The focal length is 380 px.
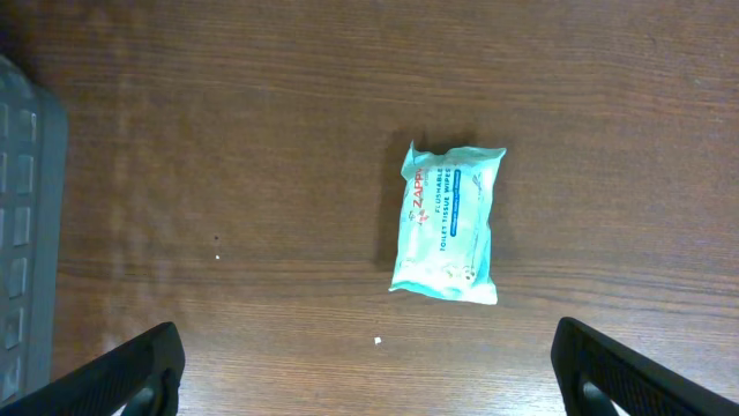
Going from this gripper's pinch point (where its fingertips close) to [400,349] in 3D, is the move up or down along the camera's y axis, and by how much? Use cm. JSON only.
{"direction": "down", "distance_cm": 8.7}

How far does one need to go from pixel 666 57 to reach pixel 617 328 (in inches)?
9.40

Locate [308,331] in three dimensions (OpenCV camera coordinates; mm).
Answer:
(-53, 104, 320)

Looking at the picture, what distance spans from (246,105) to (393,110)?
4.87 inches

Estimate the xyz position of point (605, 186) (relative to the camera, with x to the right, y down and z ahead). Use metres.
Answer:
(0.202, -0.019, 0.321)

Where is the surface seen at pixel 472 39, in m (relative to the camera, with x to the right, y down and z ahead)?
(0.086, -0.144, 0.317)

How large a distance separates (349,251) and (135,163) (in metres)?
0.20

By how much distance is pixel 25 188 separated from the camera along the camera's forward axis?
10.88 inches

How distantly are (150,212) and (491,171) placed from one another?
28.1cm

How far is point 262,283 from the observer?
31.8 centimetres

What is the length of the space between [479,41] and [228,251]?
27.8 centimetres

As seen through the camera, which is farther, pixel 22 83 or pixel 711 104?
pixel 711 104

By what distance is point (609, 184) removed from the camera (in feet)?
1.05

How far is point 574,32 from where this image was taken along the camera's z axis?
0.32 meters

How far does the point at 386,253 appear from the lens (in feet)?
1.05

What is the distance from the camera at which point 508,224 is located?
321 millimetres

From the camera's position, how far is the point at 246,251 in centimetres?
31.8

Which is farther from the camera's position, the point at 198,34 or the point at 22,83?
the point at 198,34

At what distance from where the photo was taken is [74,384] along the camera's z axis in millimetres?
64

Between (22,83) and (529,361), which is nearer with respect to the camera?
(22,83)

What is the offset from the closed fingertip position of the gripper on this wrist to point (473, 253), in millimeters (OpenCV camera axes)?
(78, -1, 185)

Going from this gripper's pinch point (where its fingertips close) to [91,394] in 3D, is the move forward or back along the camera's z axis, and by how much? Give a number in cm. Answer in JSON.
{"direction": "back", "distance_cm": 3.0}

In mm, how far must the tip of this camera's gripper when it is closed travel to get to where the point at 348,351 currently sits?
243

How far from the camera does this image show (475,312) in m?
0.32

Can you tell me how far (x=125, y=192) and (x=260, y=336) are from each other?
0.549 feet
